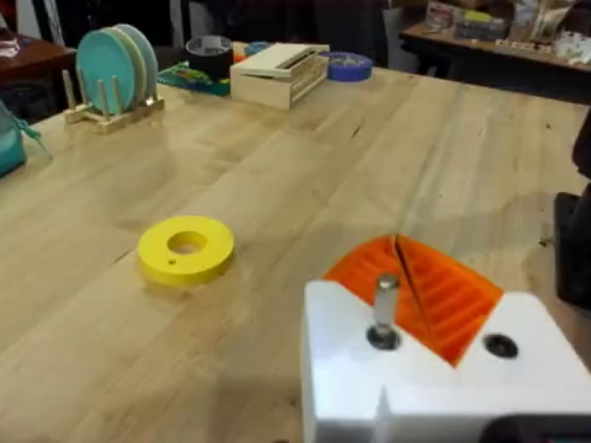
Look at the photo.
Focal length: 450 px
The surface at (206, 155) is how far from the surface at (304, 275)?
Roughly 0.261 m
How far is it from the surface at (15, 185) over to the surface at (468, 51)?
Roughly 1.540 m
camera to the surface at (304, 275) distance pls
Roughly 0.419 m
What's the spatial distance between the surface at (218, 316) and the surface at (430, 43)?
Roughly 1.597 m
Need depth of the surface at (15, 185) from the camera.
Roughly 0.514 m
